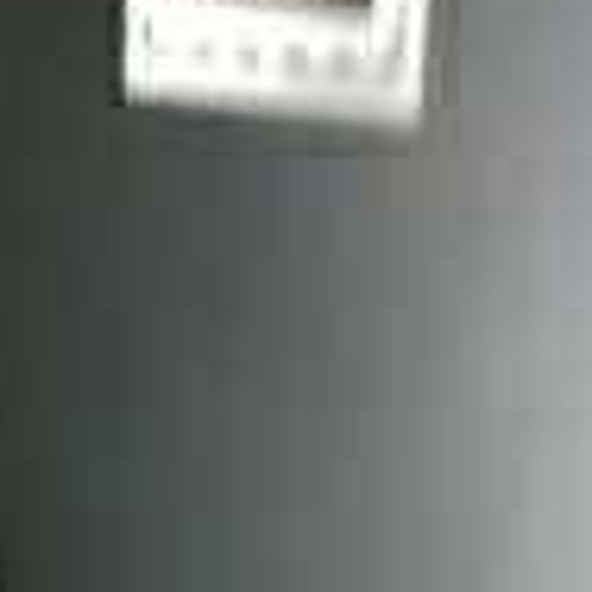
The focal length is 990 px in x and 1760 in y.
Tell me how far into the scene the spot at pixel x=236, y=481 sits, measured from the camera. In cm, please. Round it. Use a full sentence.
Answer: Seen from the camera, the spot at pixel x=236, y=481 lies at a depth of 15cm.
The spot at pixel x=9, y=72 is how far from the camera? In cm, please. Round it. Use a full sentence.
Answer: The spot at pixel x=9, y=72 appears at a camera distance of 13cm.
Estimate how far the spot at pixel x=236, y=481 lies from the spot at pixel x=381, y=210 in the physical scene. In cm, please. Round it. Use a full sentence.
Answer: Measured in 3D, the distance from the spot at pixel x=381, y=210 to the spot at pixel x=236, y=481 is 3cm.
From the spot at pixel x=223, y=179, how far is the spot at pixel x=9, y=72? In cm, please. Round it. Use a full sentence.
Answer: distance from the spot at pixel x=223, y=179 to the spot at pixel x=9, y=72 is roughly 3cm
